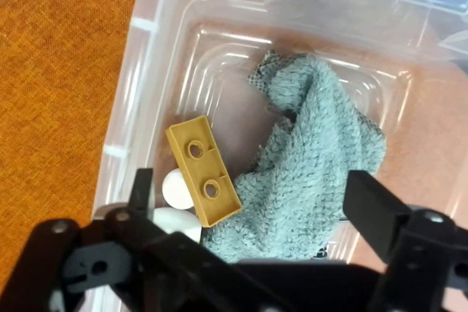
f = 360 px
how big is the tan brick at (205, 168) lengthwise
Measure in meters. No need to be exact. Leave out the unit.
0.09
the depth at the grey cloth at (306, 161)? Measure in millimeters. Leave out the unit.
275
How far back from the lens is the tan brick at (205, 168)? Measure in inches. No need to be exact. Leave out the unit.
12
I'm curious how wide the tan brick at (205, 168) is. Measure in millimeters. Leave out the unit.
38
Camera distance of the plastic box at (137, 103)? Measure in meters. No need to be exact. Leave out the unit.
0.20
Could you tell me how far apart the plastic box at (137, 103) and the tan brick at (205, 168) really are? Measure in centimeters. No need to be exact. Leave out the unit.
12
